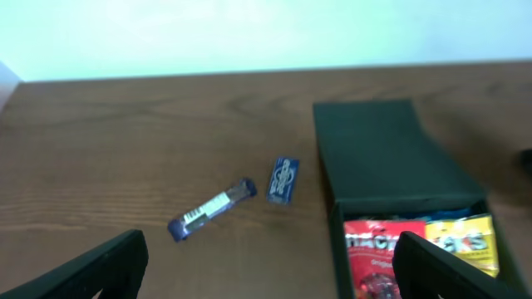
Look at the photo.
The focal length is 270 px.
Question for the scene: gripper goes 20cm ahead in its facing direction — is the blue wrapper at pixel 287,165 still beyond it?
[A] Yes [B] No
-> [A] Yes
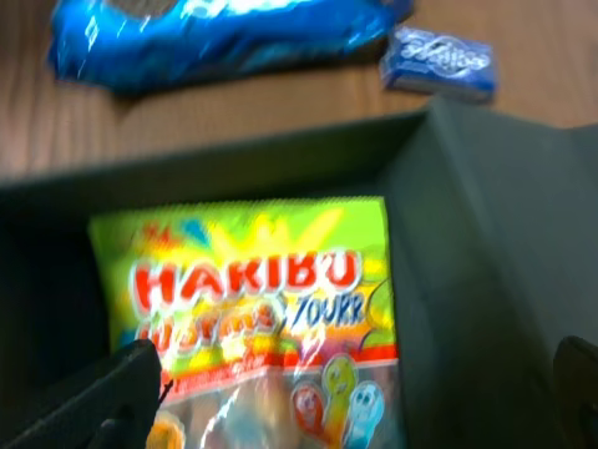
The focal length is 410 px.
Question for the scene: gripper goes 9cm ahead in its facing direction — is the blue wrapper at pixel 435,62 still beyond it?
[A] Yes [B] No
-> [A] Yes
